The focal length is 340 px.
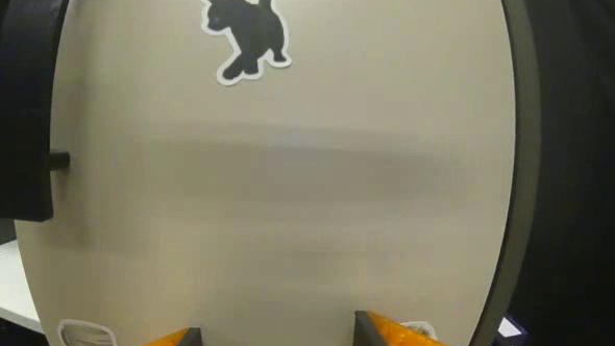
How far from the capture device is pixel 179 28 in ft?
0.41

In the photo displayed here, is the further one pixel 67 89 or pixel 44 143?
pixel 67 89

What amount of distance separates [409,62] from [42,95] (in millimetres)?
150

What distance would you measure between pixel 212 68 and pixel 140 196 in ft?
0.23

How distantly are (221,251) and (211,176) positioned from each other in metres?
0.04

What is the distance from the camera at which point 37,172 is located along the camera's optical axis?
0.300ft

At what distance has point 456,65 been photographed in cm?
14.2

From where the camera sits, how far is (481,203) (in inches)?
5.98

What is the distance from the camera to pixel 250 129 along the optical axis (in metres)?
0.14

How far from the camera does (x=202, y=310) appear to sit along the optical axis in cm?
14.3

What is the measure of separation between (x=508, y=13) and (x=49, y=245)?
28.4 cm

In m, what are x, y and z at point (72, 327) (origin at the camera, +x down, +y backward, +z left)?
(0.101, -0.136, 0.131)

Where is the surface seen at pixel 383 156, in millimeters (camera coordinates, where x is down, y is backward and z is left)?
(-8, -143, -33)

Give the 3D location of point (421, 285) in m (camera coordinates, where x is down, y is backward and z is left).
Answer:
(0.063, -0.154, -0.059)

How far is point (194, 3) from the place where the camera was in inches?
4.92

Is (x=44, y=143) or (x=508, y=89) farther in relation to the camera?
(x=508, y=89)

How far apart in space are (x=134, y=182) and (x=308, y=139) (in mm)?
79

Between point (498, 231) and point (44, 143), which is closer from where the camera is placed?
point (44, 143)

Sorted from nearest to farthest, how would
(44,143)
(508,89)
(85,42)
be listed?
1. (44,143)
2. (85,42)
3. (508,89)

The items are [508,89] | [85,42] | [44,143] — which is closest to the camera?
[44,143]

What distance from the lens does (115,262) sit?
5.31 inches

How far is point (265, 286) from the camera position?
14.5 centimetres

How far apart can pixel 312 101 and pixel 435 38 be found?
0.234 ft
